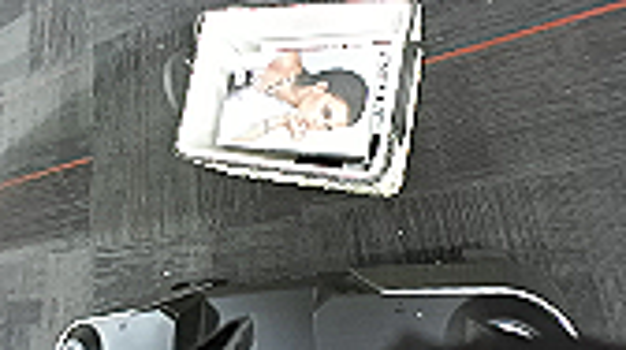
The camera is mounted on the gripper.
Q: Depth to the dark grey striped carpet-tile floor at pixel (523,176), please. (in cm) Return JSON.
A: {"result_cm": 52.1}
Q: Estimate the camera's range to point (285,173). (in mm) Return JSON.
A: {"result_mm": 505}
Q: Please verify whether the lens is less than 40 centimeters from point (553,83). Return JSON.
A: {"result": false}
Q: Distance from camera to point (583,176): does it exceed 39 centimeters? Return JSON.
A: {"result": true}
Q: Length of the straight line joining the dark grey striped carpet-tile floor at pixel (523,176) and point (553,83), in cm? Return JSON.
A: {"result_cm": 16.0}
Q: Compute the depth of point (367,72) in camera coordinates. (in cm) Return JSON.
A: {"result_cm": 49.6}
